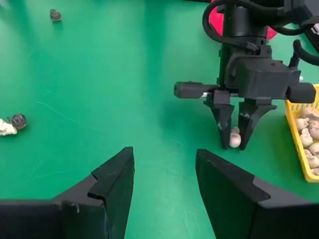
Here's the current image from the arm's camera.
Straight-line range from the fingertips to the dark trinket at x=20, y=121: 27.0 cm.
